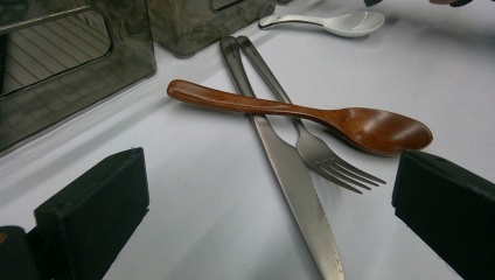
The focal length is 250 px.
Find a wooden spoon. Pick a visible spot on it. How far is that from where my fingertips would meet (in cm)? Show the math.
Where the fingertips would meet: at (269, 156), depth: about 11.4 cm
Wooden spoon: at (384, 132), depth: about 17.4 cm
Ahead = object depth - fingertip depth = 17.4 - 11.4 = 6.0 cm
Right of the fingertips: about 8.5 cm
Down from the fingertips: about -1.3 cm
Distance = sqrt(ahead^2 + right^2 + down^2) = sqrt(6.0^2 + 8.5^2 + (-1.3)^2) = 10.5 cm
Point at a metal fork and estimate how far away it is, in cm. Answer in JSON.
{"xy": [323, 161], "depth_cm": 16.3}
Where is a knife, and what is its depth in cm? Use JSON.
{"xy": [284, 158], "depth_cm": 16.2}
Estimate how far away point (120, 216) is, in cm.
7.4
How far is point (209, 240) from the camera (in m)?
0.129
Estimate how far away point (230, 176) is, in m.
0.154
